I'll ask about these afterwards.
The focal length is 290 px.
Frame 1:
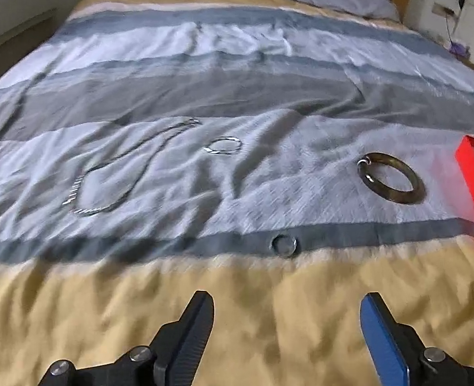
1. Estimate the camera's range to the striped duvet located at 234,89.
16.2 inches.
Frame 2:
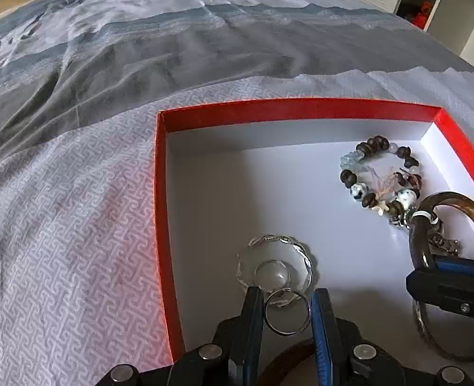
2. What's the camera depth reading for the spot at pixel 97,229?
5.8 inches.
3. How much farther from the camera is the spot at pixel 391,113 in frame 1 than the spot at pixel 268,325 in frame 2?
10.7 inches.
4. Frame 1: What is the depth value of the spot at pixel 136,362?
2.6 inches.
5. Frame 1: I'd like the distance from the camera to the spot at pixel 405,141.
13.5 inches.
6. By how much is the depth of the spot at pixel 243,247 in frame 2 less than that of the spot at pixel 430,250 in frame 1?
2.8 inches.
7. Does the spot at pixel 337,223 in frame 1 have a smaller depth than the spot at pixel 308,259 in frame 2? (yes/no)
No.
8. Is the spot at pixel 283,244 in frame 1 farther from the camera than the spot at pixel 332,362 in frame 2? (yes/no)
Yes.
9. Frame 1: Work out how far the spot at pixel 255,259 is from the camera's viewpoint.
8.4 inches.
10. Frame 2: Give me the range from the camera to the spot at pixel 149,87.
9.0 inches.
